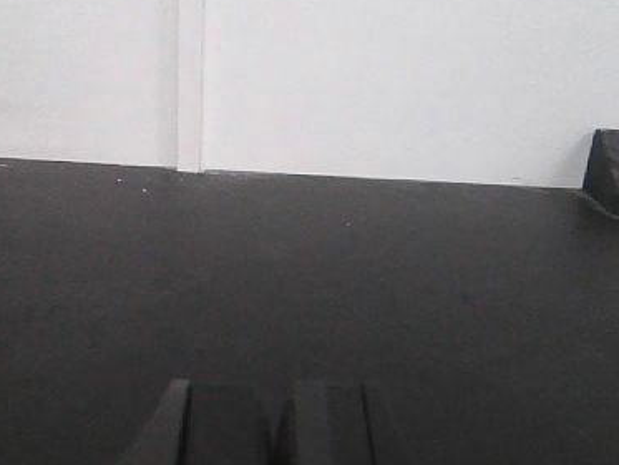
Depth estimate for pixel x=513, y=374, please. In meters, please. 0.494 meters.
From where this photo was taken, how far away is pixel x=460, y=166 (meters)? 0.851 meters.
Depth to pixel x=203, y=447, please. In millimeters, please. 101 millimeters.
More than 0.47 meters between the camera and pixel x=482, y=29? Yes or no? Yes.
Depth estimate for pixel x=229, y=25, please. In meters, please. 0.794 meters.
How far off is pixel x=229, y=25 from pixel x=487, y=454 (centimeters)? 51.2 centimeters.
